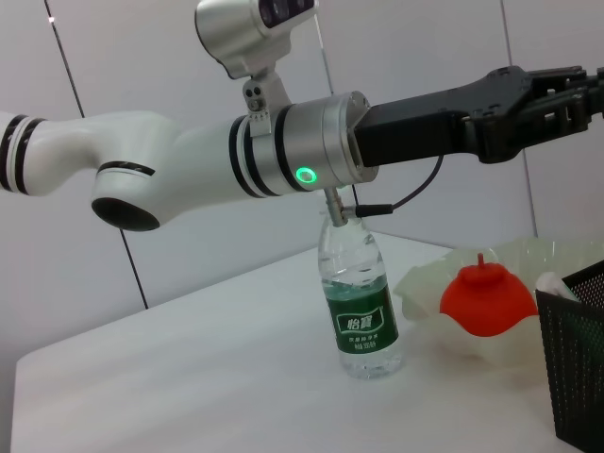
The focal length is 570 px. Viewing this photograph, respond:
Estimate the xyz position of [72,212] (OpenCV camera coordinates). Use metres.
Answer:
(-0.351, -0.022, 0.856)

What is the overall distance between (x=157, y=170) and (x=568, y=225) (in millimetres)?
464

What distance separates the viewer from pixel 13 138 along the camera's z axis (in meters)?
0.46

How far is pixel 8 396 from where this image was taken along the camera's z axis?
83.3cm

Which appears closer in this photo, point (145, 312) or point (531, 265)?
point (531, 265)

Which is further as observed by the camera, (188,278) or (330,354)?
(188,278)

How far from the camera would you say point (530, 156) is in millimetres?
669

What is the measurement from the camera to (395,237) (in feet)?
3.19

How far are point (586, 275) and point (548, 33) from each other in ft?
1.05

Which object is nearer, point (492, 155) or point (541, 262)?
point (492, 155)

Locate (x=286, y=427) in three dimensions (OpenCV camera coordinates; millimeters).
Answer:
(-18, 170, 489)

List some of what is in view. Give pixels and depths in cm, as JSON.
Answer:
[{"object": "fruit plate", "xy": [422, 282], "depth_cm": 60.0}, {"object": "orange", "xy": [486, 300], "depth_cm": 51.5}, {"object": "bottle", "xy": [361, 302], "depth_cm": 49.9}]

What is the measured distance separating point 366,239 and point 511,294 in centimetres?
13.8

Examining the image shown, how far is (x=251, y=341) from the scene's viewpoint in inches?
26.91

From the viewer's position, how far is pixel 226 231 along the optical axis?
966mm

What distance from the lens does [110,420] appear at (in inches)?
22.65

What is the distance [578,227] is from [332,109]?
38.6cm

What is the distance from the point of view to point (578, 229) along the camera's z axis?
64.0cm
